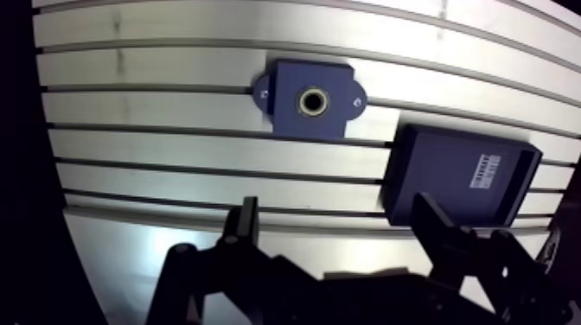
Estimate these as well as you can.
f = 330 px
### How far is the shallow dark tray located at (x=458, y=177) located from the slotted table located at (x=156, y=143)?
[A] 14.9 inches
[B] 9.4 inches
[A] 14.9 inches

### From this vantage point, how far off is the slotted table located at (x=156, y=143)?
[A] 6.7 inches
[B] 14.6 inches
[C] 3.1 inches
[B] 14.6 inches

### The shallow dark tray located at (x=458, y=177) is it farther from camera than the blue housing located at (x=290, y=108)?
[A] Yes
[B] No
[A] Yes

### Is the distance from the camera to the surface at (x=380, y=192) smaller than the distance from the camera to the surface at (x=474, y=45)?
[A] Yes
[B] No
[B] No

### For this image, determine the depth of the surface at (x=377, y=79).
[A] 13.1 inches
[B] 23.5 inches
[A] 13.1 inches

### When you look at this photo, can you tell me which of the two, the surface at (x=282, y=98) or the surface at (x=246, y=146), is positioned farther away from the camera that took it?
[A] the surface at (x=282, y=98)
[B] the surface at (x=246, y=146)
[B] the surface at (x=246, y=146)

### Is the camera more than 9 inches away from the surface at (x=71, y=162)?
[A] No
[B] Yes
[B] Yes

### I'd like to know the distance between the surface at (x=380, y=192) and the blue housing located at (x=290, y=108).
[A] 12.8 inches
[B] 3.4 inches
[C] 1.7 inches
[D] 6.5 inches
[D] 6.5 inches

